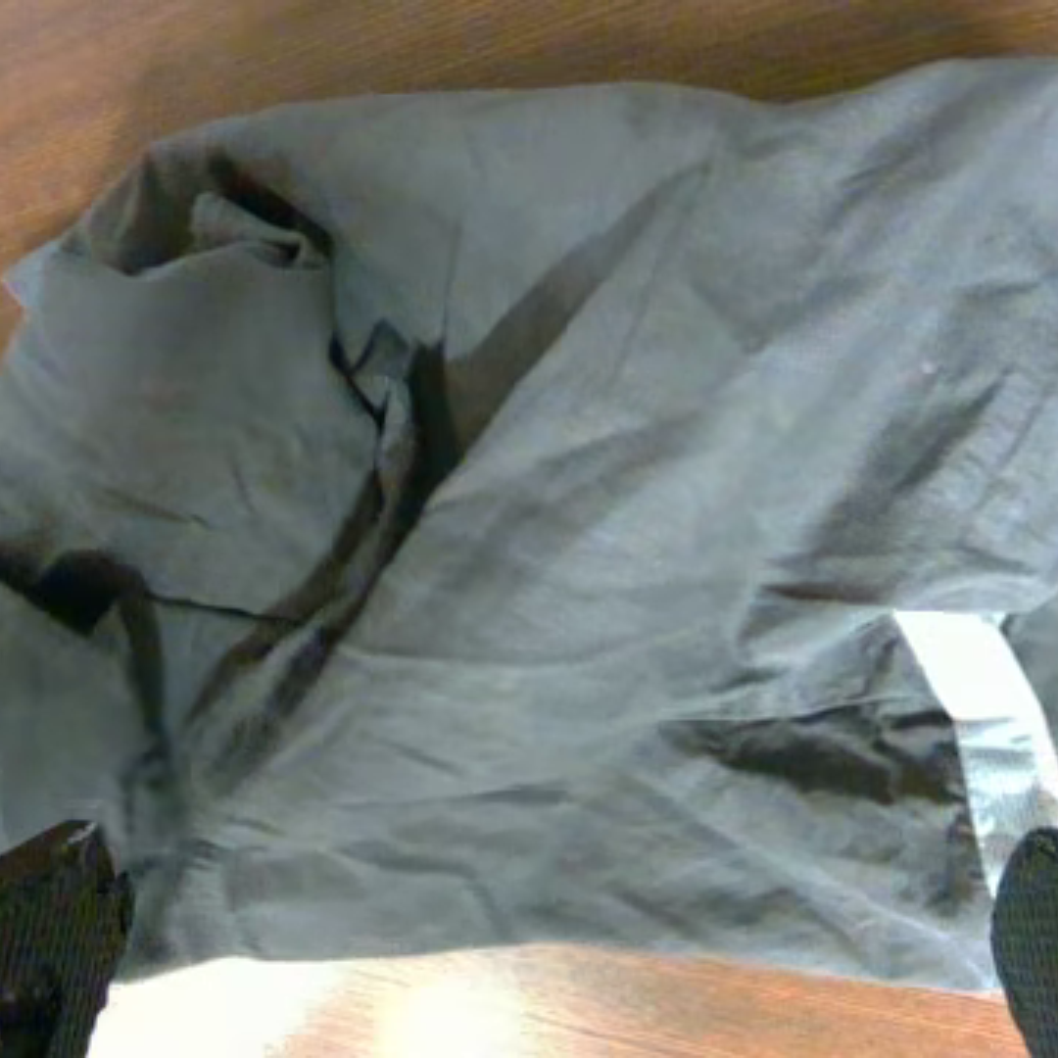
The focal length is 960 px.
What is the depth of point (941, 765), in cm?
25.7
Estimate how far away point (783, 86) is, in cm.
26.7
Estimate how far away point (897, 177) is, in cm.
19.7
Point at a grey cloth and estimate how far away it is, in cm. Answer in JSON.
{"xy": [871, 398], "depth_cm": 21.7}
